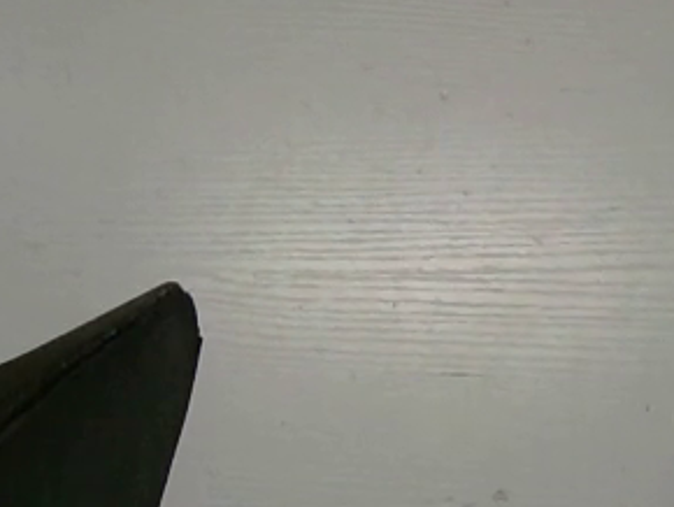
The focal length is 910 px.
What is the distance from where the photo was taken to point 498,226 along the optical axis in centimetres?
40.0

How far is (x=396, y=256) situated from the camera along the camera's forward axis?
1.329 ft

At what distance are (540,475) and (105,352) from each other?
0.942 ft

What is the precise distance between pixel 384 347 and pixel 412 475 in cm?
5.5

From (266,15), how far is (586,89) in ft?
0.52

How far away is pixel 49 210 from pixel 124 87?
0.07 metres

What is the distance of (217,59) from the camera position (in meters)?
0.45

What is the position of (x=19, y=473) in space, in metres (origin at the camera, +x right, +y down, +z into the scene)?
(-0.032, 0.022, 0.099)

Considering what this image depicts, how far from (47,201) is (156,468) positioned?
324 mm

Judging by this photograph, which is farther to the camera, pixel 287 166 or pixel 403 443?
pixel 287 166

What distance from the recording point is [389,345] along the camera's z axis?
396mm

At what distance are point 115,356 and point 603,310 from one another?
11.71 inches

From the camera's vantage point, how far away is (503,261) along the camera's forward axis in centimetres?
39.6

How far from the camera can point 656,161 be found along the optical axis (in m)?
0.39

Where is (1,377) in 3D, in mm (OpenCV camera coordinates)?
(-37, 14, 108)

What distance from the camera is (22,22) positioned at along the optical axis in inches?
18.39

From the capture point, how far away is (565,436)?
0.37 m

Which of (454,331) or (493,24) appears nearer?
(454,331)

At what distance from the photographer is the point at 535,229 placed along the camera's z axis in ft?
1.30

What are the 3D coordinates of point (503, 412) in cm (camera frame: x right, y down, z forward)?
(7.0, 6.7, 38.0)
